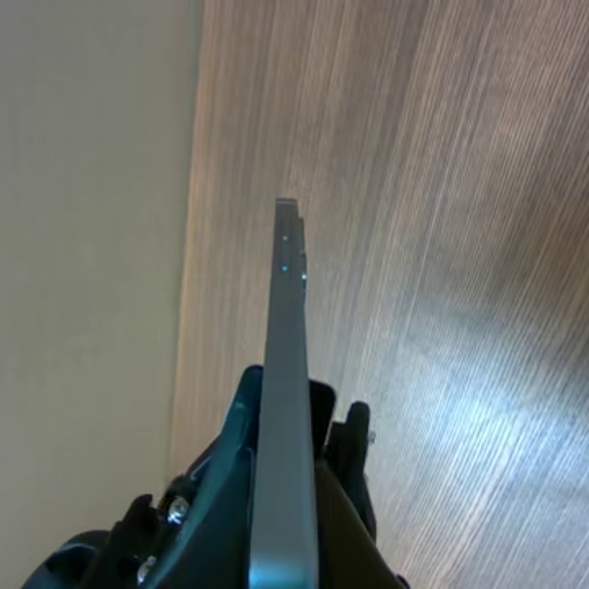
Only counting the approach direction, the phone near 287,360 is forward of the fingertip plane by 1.3 cm.
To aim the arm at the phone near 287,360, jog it 0.1 cm to the right and 1.9 cm up.
